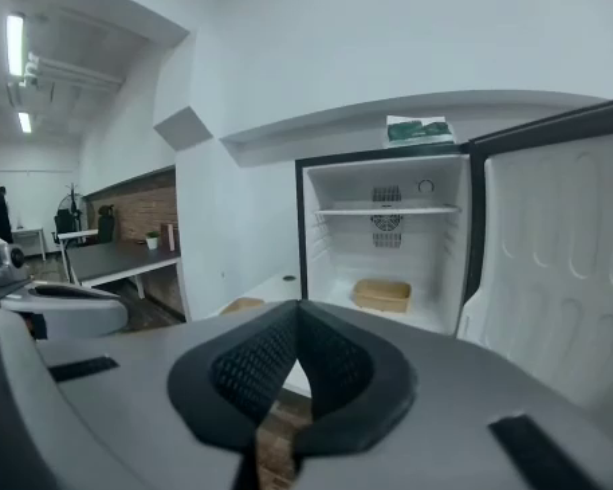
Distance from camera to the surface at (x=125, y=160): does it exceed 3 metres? No
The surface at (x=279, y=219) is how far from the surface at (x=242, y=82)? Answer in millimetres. 735 millimetres
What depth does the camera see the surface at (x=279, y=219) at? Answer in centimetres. 105 centimetres
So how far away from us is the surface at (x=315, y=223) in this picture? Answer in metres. 0.55 metres
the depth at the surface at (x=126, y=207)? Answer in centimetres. 204 centimetres
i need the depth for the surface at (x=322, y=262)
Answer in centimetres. 62 centimetres
